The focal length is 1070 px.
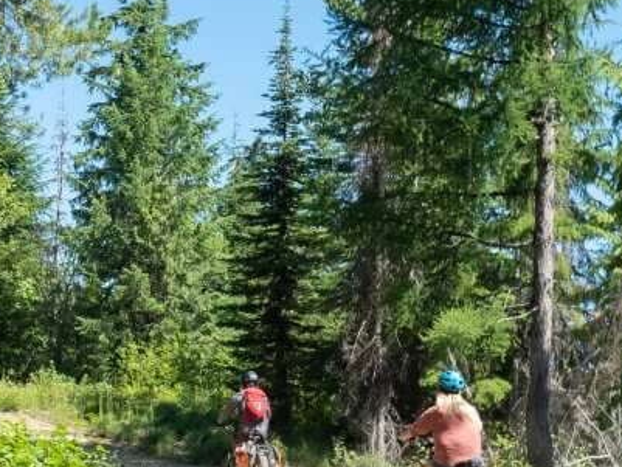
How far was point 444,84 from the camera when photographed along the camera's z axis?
14.8 meters

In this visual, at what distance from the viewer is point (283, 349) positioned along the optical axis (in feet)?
79.3

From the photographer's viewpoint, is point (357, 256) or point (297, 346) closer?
point (357, 256)

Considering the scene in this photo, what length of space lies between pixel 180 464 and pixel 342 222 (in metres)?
5.98

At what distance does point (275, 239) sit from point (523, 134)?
36.3ft

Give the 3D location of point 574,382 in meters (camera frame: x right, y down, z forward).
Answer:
(3.72, 2.12, 15.76)

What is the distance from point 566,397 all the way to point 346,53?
613 centimetres

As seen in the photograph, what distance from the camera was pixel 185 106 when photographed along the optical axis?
41.5m

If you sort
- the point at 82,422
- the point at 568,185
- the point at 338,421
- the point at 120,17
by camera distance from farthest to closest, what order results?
the point at 120,17, the point at 82,422, the point at 338,421, the point at 568,185

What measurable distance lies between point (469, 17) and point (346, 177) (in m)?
8.57

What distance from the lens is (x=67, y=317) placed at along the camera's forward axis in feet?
144

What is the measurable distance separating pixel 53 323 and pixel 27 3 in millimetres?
28428

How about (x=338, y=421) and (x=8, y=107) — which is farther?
(x=8, y=107)

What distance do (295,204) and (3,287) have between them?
21421mm

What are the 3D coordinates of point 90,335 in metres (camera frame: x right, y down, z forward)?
(-8.34, 3.87, 39.91)

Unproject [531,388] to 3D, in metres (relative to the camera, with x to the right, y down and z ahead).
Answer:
(2.98, 2.12, 15.06)

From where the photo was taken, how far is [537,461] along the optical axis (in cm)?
1479

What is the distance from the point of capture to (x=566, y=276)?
1767 cm

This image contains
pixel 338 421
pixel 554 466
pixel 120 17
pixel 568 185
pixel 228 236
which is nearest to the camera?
pixel 554 466

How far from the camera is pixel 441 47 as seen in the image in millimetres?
14921

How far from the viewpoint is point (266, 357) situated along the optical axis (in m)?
24.2

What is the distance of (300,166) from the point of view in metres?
24.4

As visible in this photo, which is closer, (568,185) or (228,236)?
(568,185)
